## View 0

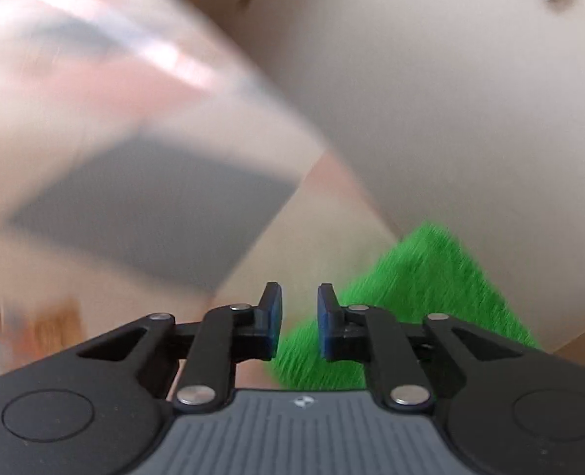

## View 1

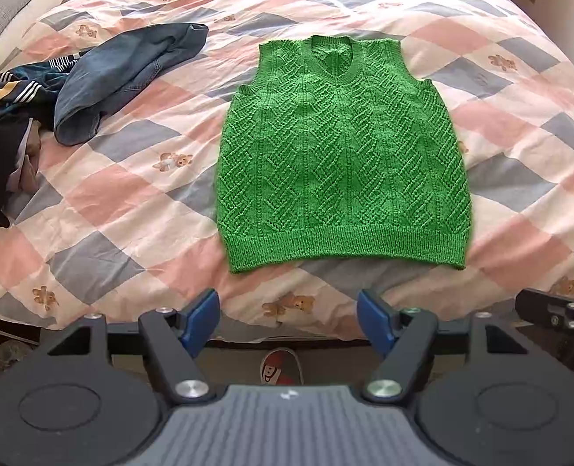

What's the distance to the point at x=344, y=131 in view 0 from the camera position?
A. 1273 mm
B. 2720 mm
A.
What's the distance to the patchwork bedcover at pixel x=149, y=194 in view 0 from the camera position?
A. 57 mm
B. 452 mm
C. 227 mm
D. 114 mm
C.
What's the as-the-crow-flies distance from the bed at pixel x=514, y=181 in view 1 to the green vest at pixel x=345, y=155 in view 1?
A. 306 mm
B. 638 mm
A.
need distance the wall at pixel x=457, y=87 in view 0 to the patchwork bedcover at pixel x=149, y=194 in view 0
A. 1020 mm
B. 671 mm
A.
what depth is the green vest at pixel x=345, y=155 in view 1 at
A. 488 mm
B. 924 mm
A.
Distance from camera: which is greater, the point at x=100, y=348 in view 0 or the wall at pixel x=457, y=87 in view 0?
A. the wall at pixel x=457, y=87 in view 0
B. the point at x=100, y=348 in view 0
A.
